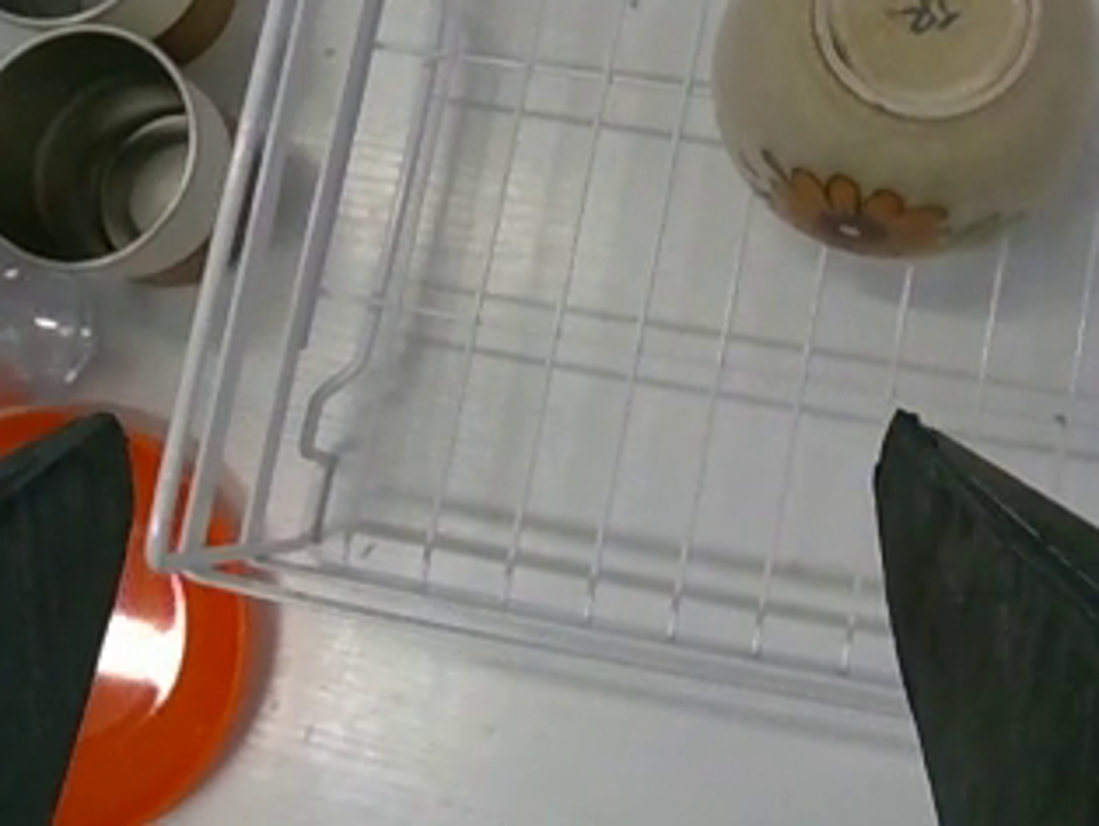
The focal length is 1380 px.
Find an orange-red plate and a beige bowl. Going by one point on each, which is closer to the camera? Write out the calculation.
Orange-red plate: at (162, 705), depth ≈ 47.6 cm
Beige bowl: at (911, 40), depth ≈ 37.3 cm
Depths: 37.3 < 47.6
Answer: beige bowl
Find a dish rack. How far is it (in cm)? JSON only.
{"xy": [530, 390], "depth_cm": 48.1}
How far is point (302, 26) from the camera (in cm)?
40.0
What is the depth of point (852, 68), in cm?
37.4
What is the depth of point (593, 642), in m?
0.467
